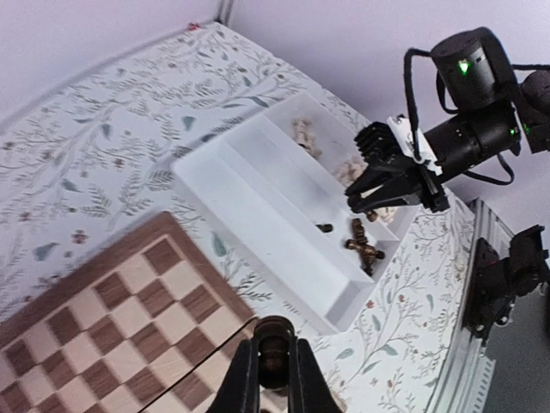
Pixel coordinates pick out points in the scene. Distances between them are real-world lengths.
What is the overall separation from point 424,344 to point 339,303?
149mm

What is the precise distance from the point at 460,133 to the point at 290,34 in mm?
460

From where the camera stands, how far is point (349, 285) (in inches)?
13.59

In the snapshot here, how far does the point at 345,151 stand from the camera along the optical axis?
0.463 metres

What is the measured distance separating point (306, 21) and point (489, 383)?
75.2 cm

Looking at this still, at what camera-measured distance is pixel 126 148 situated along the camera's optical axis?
34.6 cm

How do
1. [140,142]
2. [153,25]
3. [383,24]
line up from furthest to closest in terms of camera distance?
[153,25] → [383,24] → [140,142]

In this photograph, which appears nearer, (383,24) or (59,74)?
(59,74)

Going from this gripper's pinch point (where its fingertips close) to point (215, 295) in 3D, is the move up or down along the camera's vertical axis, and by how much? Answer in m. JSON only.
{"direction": "down", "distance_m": 0.038}

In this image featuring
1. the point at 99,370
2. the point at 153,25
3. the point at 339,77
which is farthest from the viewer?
the point at 339,77

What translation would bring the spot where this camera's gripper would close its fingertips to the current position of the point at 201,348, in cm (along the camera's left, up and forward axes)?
(6.5, -8.2, 14.7)

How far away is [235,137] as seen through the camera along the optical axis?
1.281 feet

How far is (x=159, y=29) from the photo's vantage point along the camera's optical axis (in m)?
0.495

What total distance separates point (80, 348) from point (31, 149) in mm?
271

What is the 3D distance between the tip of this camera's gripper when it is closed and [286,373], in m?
0.025

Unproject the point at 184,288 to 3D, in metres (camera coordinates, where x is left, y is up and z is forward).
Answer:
(0.084, -0.082, 0.264)

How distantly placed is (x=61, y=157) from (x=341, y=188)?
0.375 meters

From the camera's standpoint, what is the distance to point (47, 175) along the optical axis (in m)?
0.291

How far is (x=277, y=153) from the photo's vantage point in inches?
16.29

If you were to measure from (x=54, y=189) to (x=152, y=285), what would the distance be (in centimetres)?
17.9

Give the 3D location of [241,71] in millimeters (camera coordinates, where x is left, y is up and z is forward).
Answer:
(55, 235, 493)

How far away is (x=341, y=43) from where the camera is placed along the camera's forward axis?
1.684ft

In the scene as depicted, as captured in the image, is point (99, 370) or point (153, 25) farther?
point (153, 25)

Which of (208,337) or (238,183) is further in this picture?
(238,183)

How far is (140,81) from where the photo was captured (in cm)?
41.0

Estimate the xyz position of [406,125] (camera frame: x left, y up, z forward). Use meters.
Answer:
(-0.113, 0.065, 0.224)

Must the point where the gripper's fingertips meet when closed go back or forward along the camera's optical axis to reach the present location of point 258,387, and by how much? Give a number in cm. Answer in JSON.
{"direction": "back", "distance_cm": 2.8}
